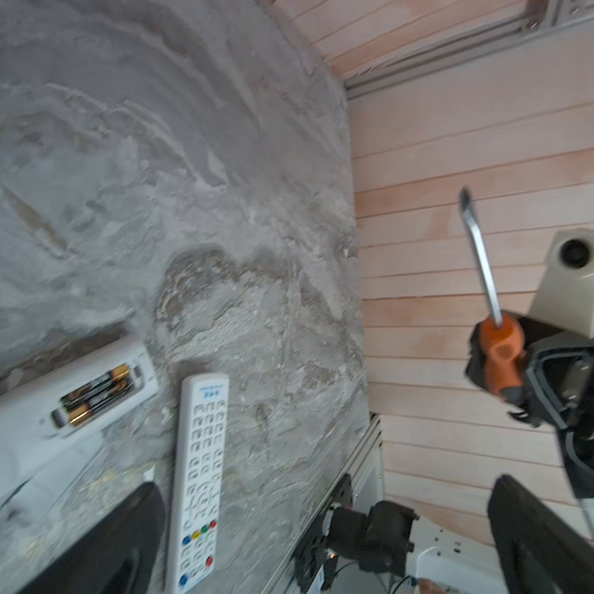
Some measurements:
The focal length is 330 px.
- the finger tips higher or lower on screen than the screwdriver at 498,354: lower
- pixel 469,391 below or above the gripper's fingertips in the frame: above
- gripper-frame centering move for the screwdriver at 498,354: right 11.8cm, down 3.8cm
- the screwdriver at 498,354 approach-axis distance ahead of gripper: 12.2cm
